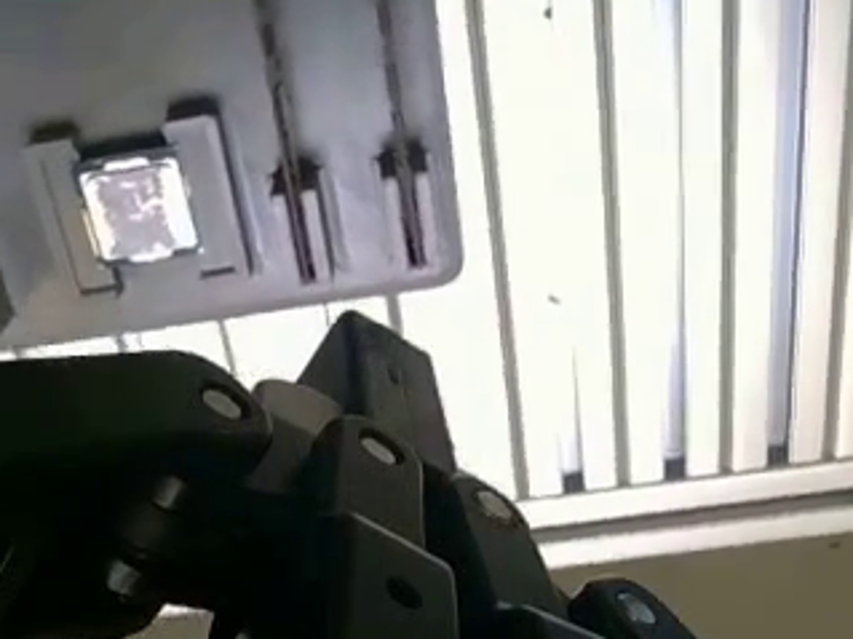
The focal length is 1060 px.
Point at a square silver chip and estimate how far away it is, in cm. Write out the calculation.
Position in the image: (137, 207)
Edges: (127, 155), (149, 262)
Span in pixels = √((149 - 127)² + (262 - 155)²) = 109 px
Actual span ≈ 3.6 cm
Depth = focal length · actual span / span in pixels = 1060 · 3.6 / 109 = 35.0 cm
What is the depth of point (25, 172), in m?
0.351
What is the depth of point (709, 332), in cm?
38.6
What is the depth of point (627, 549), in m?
0.428
